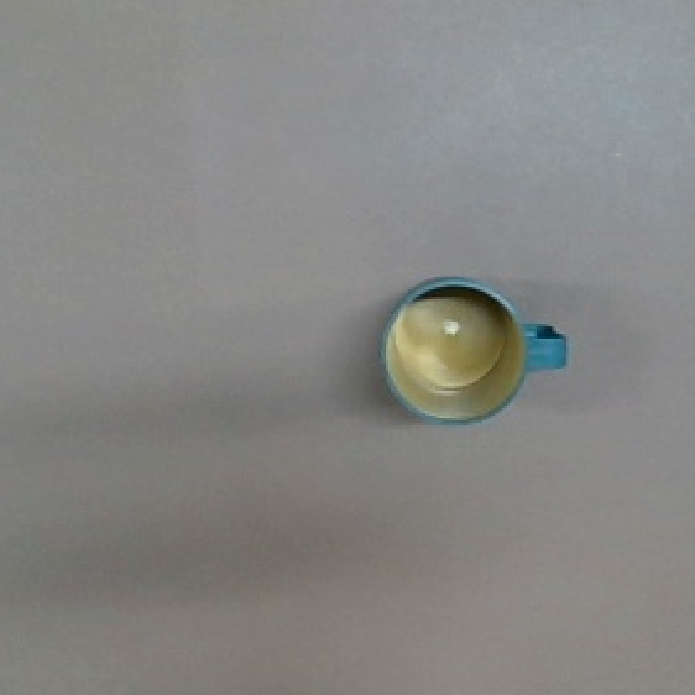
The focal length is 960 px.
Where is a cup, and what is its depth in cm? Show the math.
Location: (463, 352)
Opposite edges: (396, 312), (515, 393)
Size in the image = √((515 - 396)² + (393 - 312)²) = 144 px
Real size ≈ 9.6 cm
Depth = focal length · real size / size in the image = 960 · 9.6 / 144 = 64.0 cm
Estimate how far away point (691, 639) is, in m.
0.671
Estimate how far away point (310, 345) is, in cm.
63.3
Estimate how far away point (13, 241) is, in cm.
62.3
